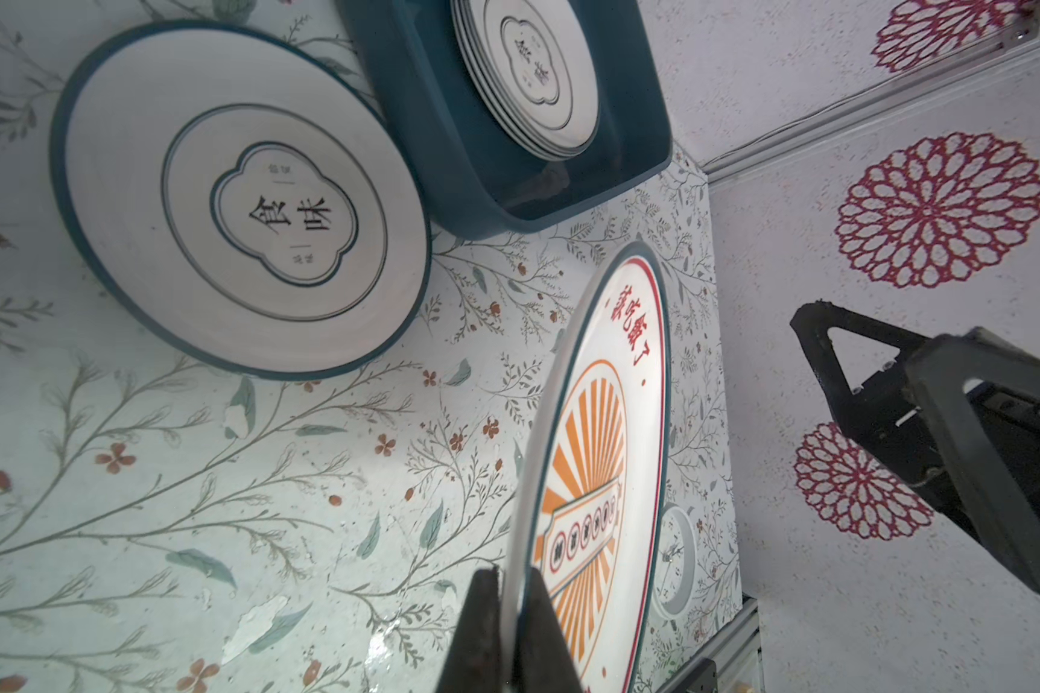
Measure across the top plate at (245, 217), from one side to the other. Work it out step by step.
Real size ≈ 17.1 cm
Opposite edges: (133, 311), (347, 86)
Apparent size = √((347 - 133)² + (311 - 86)²) = 311 px
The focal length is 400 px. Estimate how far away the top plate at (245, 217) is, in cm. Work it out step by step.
Depth = focal length · real size / apparent size = 400 · 17.1 / 311 = 22.0 cm
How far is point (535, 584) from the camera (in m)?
0.082
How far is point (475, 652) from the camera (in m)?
0.067
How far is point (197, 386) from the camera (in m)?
0.202
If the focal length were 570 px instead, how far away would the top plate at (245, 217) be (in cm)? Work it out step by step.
Depth = focal length · real size / apparent size = 570 · 17.1 / 311 = 31.3 cm
